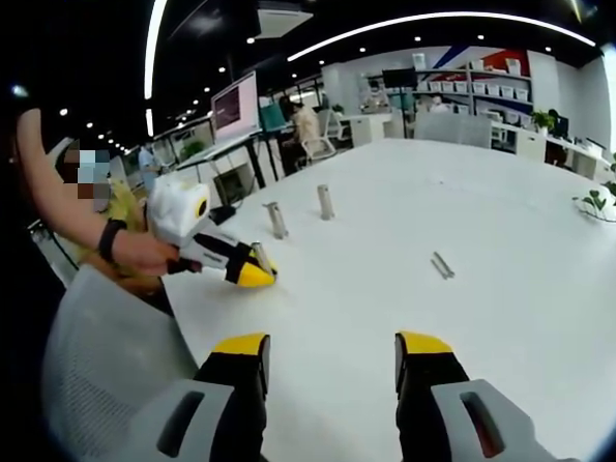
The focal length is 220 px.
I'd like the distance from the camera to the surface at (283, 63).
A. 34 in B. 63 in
B
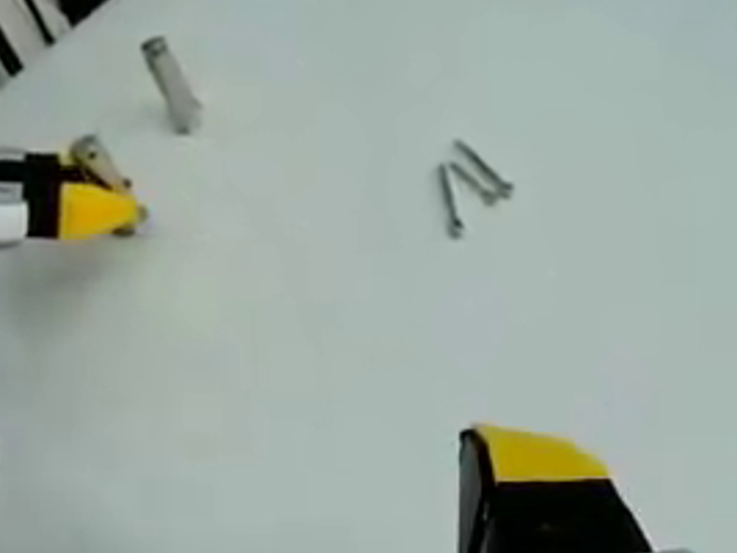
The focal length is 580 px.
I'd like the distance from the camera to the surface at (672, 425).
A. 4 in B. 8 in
B
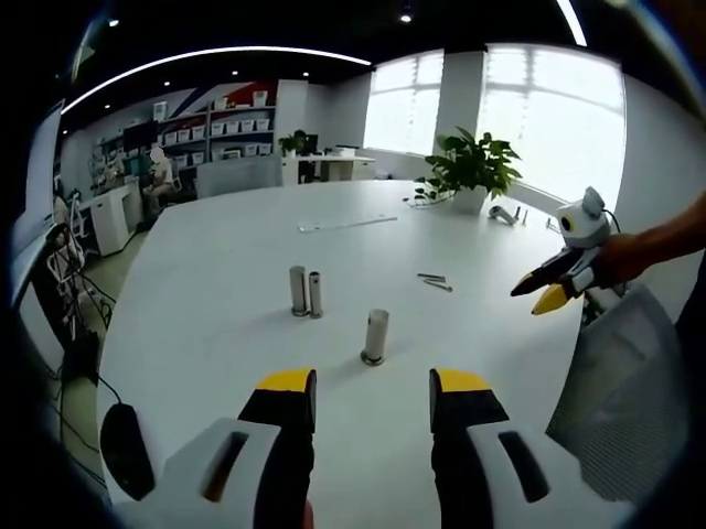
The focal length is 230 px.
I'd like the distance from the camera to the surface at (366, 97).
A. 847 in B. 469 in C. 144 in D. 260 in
C
